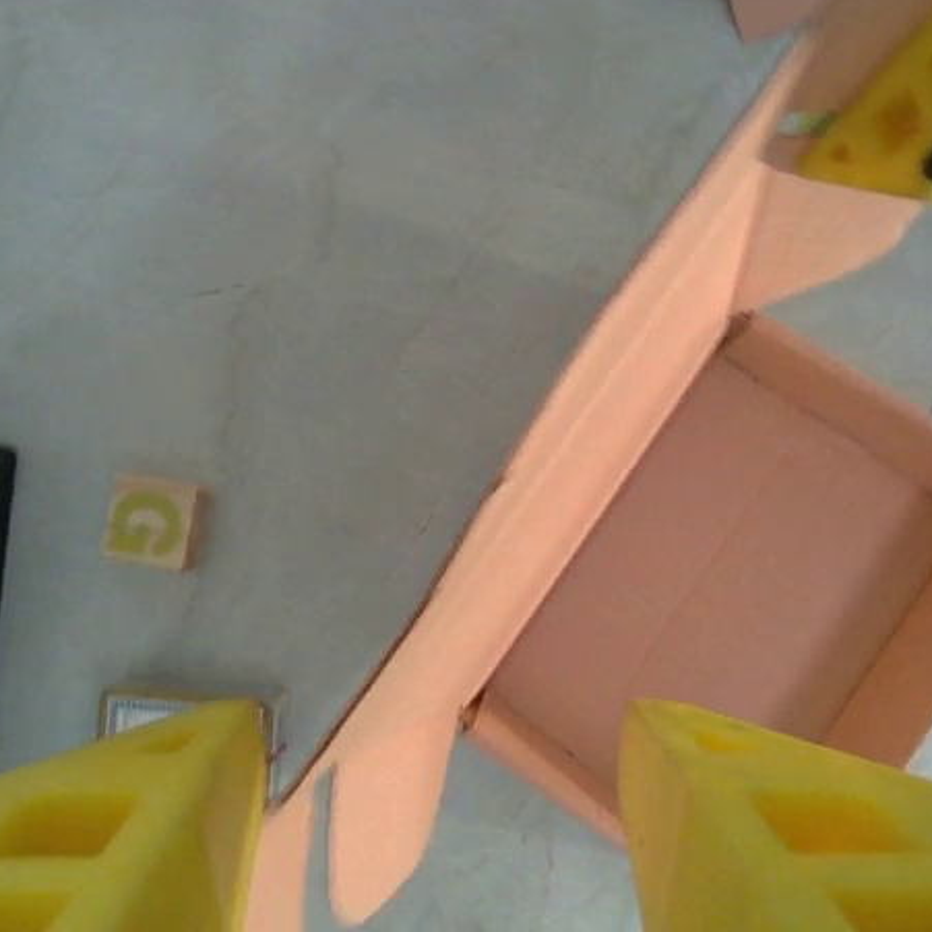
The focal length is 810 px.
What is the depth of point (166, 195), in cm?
30.0
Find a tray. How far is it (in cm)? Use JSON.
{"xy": [757, 561], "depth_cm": 27.3}
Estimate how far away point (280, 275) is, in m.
0.294
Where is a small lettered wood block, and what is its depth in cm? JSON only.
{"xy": [153, 523], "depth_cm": 27.6}
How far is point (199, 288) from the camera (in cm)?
29.6
